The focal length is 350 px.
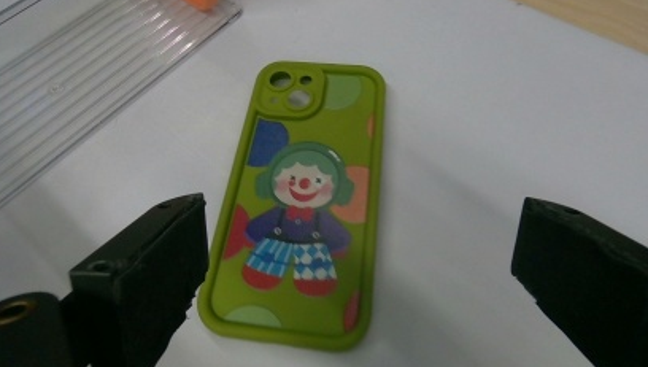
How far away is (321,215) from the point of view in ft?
0.541

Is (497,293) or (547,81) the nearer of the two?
(497,293)

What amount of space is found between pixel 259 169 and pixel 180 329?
0.275 ft

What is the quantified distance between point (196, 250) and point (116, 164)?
0.152 meters

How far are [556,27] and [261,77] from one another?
7.59 inches

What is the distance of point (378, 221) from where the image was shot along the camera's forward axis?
0.569 ft

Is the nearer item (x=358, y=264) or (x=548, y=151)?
(x=358, y=264)

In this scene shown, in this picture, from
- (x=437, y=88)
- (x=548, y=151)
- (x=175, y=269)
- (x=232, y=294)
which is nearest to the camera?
(x=175, y=269)

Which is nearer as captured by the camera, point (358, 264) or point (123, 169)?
point (358, 264)

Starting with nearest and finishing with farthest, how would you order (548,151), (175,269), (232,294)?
1. (175,269)
2. (232,294)
3. (548,151)

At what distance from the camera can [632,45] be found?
0.213m

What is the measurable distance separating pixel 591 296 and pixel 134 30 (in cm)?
28.6

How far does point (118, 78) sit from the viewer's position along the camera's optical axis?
224 mm

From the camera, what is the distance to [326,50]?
22.4 cm

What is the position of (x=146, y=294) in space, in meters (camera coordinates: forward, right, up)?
(0.063, -0.032, -0.020)

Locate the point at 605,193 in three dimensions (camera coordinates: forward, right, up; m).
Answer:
(0.172, 0.142, -0.005)

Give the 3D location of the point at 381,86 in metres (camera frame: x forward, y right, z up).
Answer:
(0.193, 0.033, 0.054)

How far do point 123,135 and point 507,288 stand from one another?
223 millimetres

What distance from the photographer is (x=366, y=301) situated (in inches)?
5.74

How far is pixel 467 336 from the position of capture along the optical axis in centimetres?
14.9

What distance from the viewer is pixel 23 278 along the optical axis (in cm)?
17.3

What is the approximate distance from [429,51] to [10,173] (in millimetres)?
261

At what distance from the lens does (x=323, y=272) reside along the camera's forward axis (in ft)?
0.502
